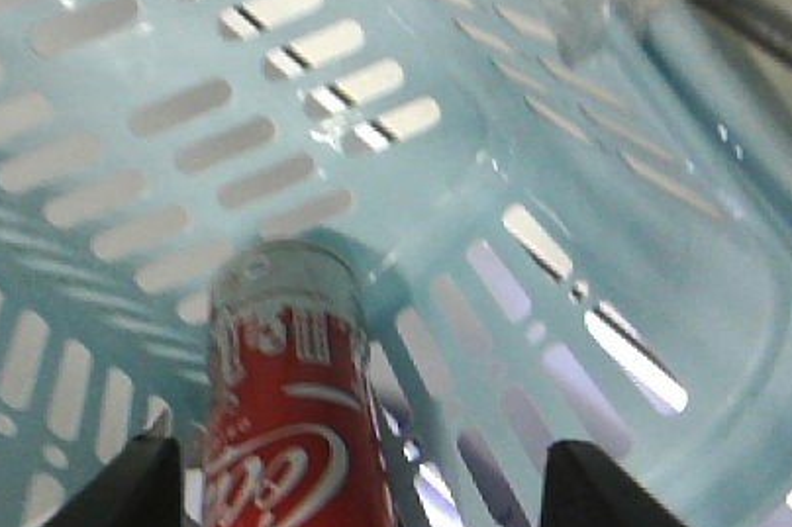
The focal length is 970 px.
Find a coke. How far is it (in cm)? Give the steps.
Pixel: (298, 526)
Edges: (204, 505), (391, 505)
Size in the image = 391 - 204 = 187 px
Actual size ≈ 4.8 cm
Depth = focal length * actual size / size in the image = 970 * 4.8 / 187 = 24.9 cm
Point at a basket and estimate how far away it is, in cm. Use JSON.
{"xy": [55, 65], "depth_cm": 30.7}
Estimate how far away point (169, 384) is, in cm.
34.3
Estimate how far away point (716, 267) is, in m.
0.20
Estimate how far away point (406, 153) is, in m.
0.33
